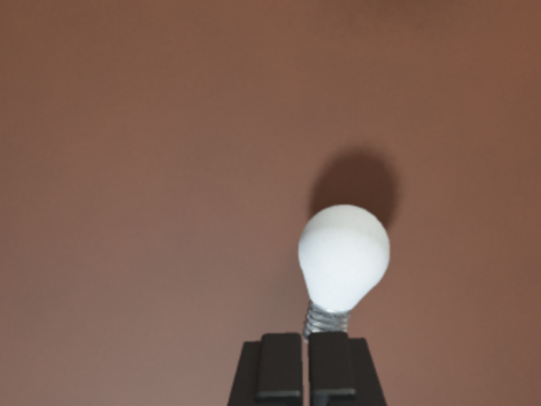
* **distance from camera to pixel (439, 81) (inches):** 7.6
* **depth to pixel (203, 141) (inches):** 7.9
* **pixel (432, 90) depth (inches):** 7.6
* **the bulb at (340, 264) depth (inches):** 7.2
